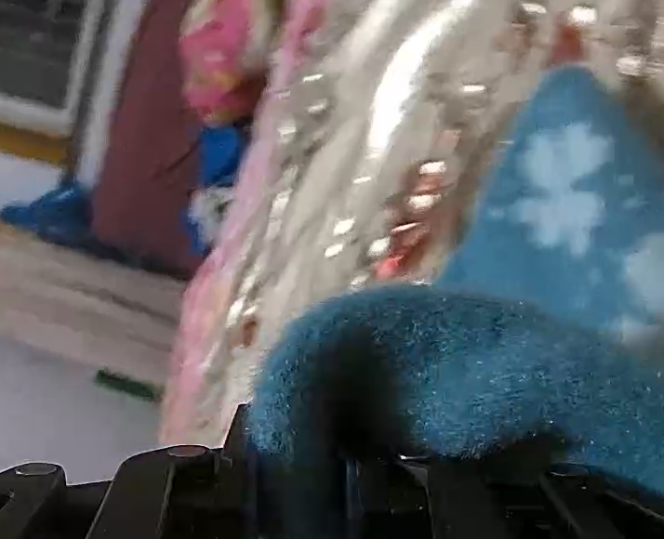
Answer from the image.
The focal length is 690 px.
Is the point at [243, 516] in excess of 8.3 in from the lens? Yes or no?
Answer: No
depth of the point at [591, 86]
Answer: Around 7.9 in
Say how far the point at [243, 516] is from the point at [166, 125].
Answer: Around 84.2 in
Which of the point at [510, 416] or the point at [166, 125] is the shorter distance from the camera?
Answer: The point at [510, 416]
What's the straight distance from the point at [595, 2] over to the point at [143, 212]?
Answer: Around 86.4 in
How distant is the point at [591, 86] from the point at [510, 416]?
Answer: Around 5.7 in
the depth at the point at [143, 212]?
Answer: Around 90.9 in
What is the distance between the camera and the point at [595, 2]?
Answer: Around 9.8 in
